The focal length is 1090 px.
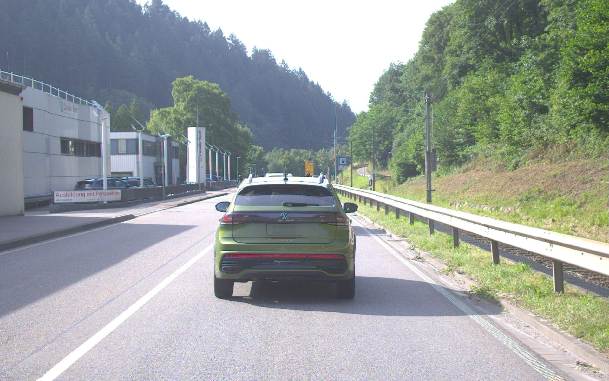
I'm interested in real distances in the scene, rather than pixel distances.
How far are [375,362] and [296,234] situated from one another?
3.53 metres

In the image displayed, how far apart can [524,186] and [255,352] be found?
49478 mm

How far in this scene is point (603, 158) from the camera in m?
50.5

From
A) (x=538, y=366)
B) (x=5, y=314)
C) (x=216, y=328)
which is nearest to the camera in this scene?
(x=538, y=366)

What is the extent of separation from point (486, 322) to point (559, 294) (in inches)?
53.2

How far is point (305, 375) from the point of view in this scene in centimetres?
837

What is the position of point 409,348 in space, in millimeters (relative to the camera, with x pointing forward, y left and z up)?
(9676, -949, -1426)

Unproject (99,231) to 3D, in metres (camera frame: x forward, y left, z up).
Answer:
(28.11, 5.25, -1.16)

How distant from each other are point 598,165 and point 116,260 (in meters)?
33.6

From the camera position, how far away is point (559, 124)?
61.8 m

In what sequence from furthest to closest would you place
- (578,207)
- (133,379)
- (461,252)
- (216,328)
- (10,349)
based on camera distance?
(578,207) → (461,252) → (216,328) → (10,349) → (133,379)

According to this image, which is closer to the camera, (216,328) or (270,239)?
(216,328)

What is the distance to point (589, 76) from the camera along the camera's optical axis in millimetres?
47054

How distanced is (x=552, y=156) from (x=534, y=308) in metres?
52.7

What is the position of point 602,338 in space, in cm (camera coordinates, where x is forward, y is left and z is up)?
(947, -261, -131)

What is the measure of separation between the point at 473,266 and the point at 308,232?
502 cm

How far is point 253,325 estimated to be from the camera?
11805 mm

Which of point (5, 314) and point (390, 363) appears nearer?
point (390, 363)

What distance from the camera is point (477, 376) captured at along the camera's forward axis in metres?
8.34

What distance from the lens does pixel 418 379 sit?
321 inches

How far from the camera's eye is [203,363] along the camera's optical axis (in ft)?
28.8

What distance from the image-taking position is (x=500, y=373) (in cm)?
845

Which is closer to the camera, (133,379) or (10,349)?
(133,379)
